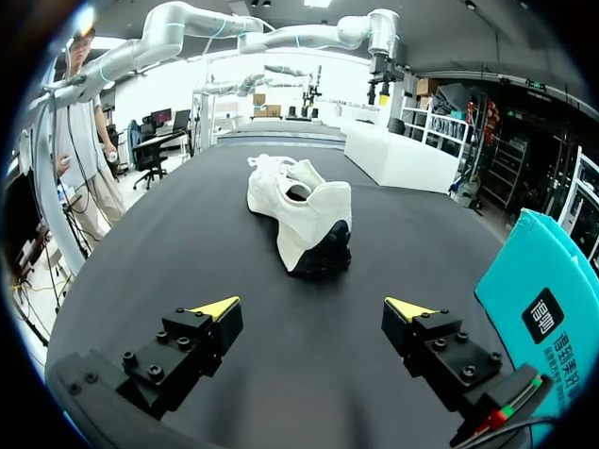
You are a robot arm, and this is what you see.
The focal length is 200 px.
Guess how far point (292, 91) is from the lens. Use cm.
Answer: Approximately 356.6 centimeters.
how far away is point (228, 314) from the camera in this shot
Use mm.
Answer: 95 millimeters.
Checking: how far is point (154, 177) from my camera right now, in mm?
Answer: It's 2600 millimeters away.
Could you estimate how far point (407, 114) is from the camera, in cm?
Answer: Roughly 381.1 centimeters from the viewpoint.
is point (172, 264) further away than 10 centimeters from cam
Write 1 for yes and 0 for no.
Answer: 1
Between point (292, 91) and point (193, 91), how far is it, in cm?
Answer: It comes to 280.2 centimeters.
